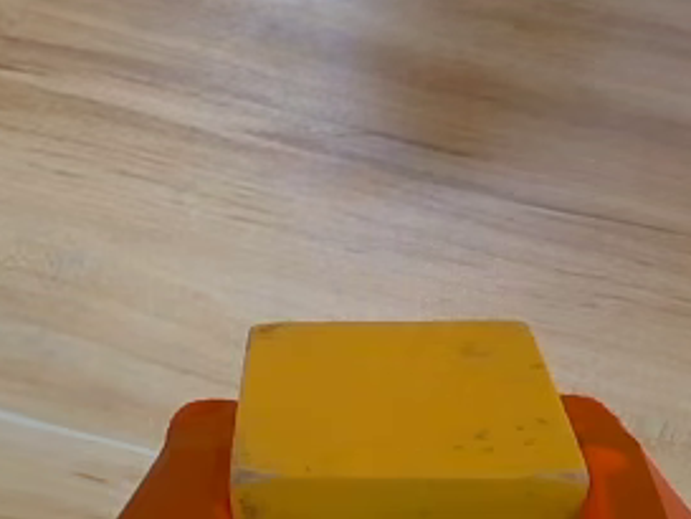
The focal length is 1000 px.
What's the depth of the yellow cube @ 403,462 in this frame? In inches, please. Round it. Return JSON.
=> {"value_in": 5}
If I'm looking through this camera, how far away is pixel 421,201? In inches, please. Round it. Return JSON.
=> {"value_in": 9}
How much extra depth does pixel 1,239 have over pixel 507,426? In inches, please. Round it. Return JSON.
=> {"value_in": 5}
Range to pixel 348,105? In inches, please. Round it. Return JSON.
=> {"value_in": 9}
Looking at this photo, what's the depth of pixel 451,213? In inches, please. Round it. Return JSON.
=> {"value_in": 9}
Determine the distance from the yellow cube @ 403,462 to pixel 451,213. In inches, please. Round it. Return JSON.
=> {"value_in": 5}
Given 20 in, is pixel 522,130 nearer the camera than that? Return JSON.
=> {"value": true}
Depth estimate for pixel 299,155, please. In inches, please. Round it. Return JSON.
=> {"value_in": 9}
